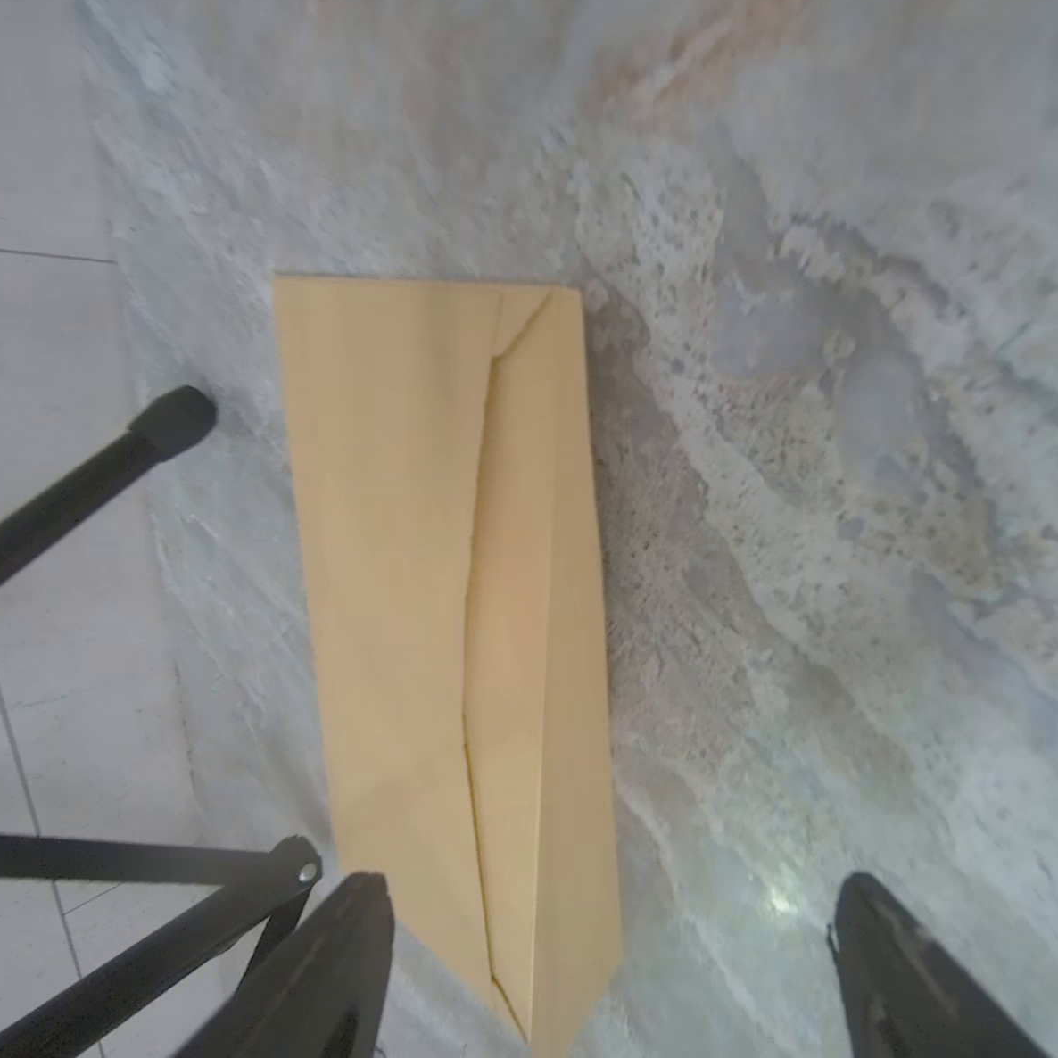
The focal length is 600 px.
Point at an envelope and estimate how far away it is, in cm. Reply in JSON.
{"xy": [442, 591], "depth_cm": 16.8}
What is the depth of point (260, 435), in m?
0.221
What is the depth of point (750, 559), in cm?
11.7
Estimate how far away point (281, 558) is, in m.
0.233
